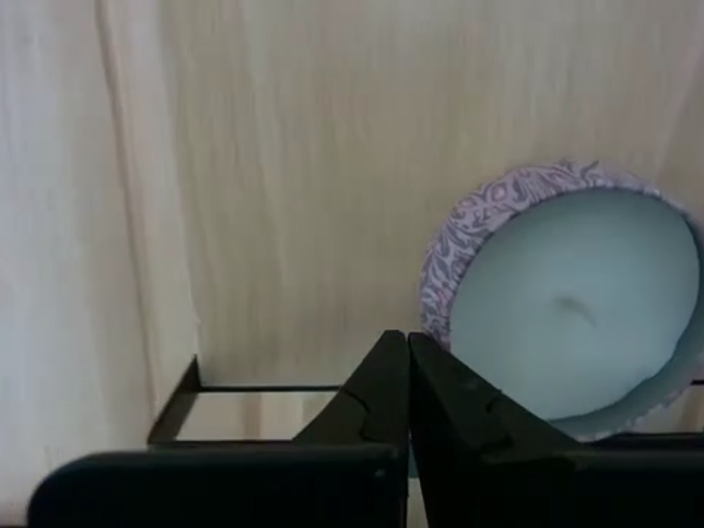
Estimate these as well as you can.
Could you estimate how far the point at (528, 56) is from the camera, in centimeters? 26.3cm
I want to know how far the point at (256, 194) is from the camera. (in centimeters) 28.3cm
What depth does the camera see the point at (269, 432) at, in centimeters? 32.6cm
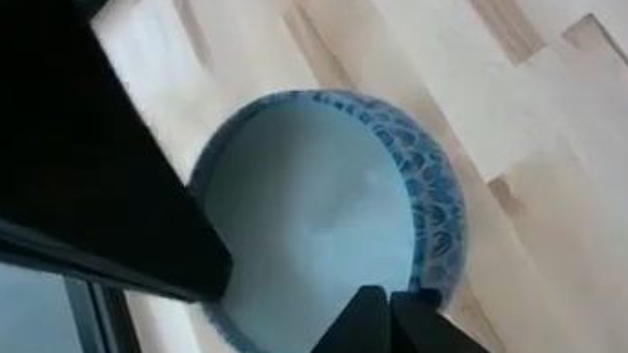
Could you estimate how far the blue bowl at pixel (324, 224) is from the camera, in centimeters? 12.5cm
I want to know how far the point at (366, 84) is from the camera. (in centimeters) 35.5cm
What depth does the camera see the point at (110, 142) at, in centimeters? 11.4cm
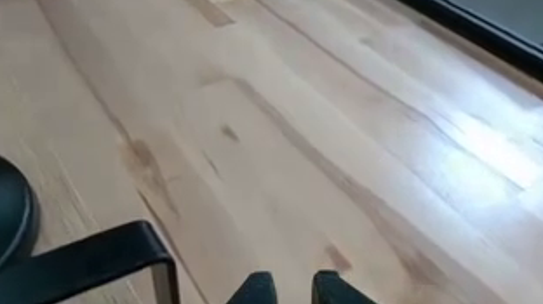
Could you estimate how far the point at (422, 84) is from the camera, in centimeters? 50.0cm
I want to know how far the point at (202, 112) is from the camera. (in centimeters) 45.2cm
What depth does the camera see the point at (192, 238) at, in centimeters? 34.1cm
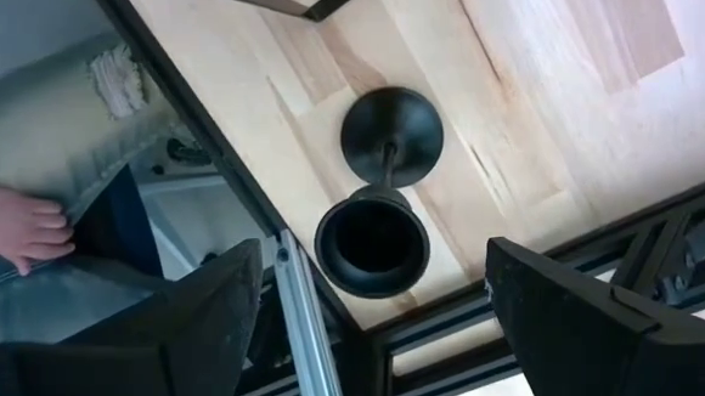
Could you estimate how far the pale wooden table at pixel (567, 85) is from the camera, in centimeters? 24.9cm
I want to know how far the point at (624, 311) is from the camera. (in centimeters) 6.6cm
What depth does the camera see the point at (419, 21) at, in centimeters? 24.4cm
